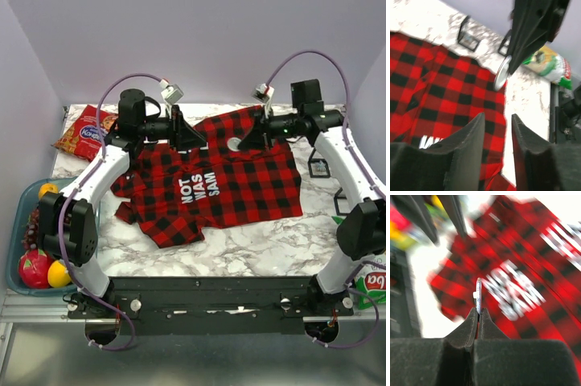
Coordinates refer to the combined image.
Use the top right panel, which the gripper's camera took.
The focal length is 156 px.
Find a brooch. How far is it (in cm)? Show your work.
Pixel: (502, 73)
Endpoints: (496, 90), (509, 55)
Size in the image = √((509 - 496)² + (90 - 55)²) = 37 px
Physical size ≈ 4.8 cm
Depth = focal length × physical size / size in the image = 156 × 4.8 / 37 = 20.2 cm
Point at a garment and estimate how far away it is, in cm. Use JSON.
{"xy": [436, 91], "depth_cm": 42.0}
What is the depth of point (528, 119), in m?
0.531
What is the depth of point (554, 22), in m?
0.203
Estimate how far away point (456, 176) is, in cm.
6.4
